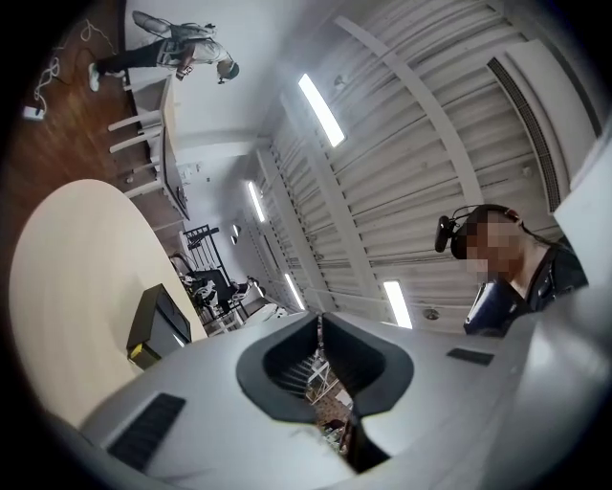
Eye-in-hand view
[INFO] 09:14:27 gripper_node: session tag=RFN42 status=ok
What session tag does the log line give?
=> The session tag is RFN42.
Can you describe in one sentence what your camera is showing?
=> A tilted fisheye view from my gripper shows a large room with a ribbed ceiling and long lights, a pale table with a black and yellow box on it, a person wearing headgear on the right, and another person standing by a table in the background.
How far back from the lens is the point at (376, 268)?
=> 2.25 m
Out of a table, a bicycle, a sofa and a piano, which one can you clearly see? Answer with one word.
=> Table
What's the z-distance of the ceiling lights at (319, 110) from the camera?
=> 1.30 m
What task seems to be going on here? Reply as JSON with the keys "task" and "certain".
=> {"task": "possibly handling the black and yellow box on the table with the gripper", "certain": false}
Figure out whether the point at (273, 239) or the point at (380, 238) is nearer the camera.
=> the point at (380, 238)
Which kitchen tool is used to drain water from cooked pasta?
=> A colander
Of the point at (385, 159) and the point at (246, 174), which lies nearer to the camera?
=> the point at (385, 159)
